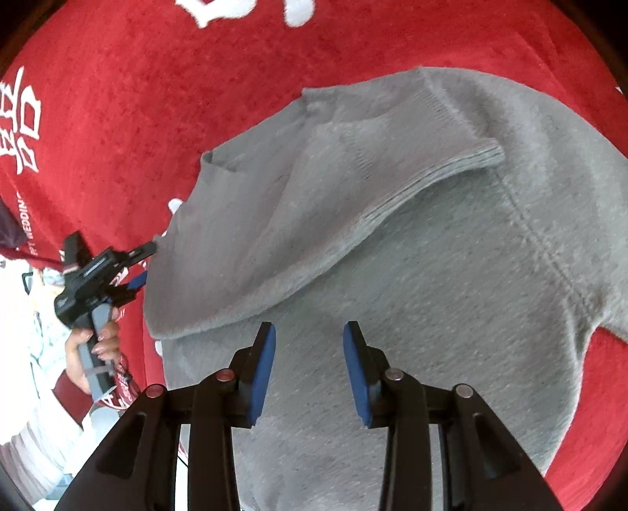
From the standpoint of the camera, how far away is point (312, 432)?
143 millimetres

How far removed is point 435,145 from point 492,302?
3.87 inches

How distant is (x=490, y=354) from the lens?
9.3 centimetres

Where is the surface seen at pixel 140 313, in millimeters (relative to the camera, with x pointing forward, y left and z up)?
(491, 414, -114)

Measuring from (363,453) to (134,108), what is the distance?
38.4 centimetres

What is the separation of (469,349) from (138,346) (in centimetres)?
66.9

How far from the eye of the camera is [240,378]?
0.08 metres

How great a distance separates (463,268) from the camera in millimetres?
110

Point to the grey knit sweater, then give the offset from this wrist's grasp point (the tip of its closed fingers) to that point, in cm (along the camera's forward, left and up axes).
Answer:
[432,275], offset (-1.1, -6.6, 3.2)

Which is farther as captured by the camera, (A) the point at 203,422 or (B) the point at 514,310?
(B) the point at 514,310

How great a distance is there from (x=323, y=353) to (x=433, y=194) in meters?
0.12

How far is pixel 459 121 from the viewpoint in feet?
0.38

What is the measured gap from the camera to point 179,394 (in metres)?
0.07

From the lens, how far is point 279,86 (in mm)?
202

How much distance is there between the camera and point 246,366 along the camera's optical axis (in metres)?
0.09

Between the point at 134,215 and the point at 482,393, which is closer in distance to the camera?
the point at 482,393

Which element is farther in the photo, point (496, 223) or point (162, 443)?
point (496, 223)

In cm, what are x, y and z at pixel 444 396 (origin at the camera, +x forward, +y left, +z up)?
(6.8, -4.9, -4.6)
